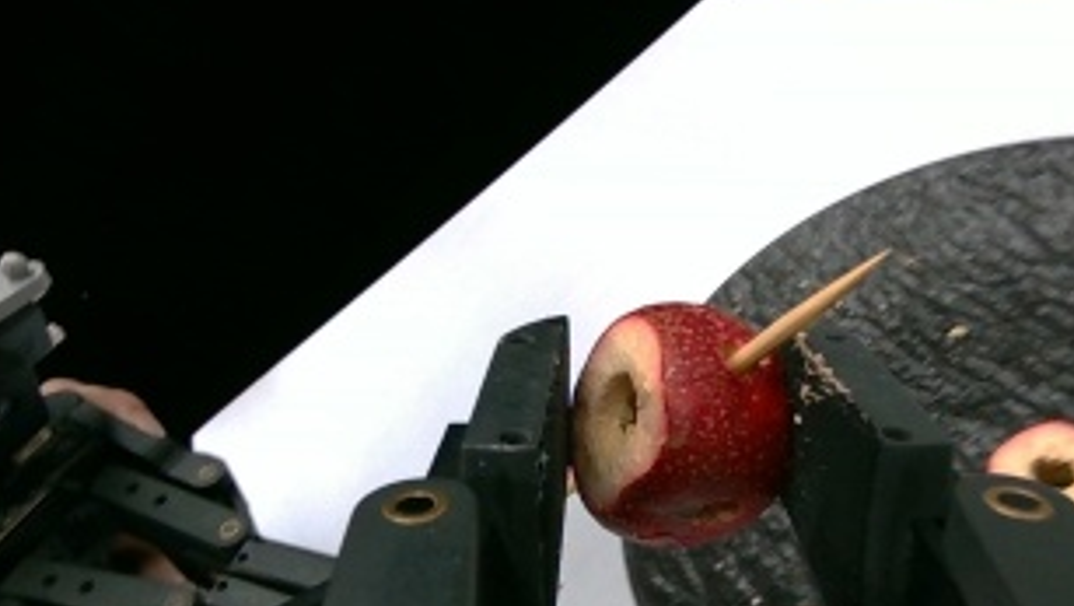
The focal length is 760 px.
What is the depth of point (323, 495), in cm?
38.1
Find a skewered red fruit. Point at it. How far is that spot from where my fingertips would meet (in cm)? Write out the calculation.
Where the fingertips would meet: at (678, 362), depth ≈ 11.2 cm
Skewered red fruit: at (683, 422), depth ≈ 8.4 cm
Ahead = object depth - fingertip depth = 8.4 - 11.2 = -2.8 cm
Right of the fingertips ≈ -0.2 cm
Down from the fingertips ≈ 0.5 cm
Distance = sqrt(ahead^2 + right^2 + down^2) = sqrt((-2.8)^2 + (-0.2)^2 + 0.5^2) = 2.9 cm
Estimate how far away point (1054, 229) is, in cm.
23.0
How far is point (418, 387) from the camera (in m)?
0.407
